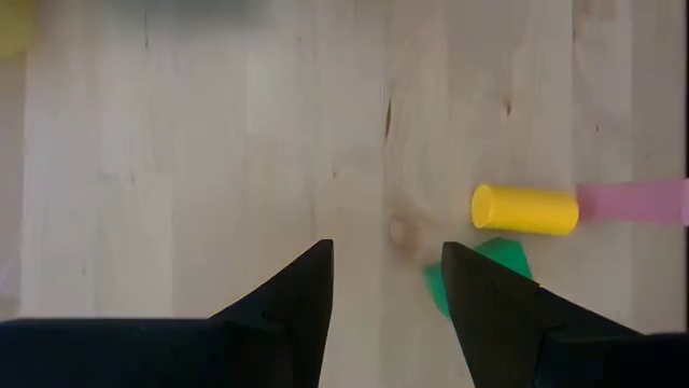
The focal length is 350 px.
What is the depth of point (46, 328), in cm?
3.7
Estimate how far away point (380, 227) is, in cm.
24.2
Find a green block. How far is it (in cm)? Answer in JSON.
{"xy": [503, 249], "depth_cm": 22.2}
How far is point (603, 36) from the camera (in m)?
0.258
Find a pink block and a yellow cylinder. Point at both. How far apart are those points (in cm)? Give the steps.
Pink block: at (651, 201), depth ≈ 19.5 cm
Yellow cylinder: at (518, 209), depth ≈ 21.9 cm
Gap in the image plane ≈ 6.4 cm
Depth gap = 21.9 - 19.5 = 2.4 cm
Distance = √(gap in the image plane² + depth gap²) = √(6.4² + 2.4²) = 6.8 cm
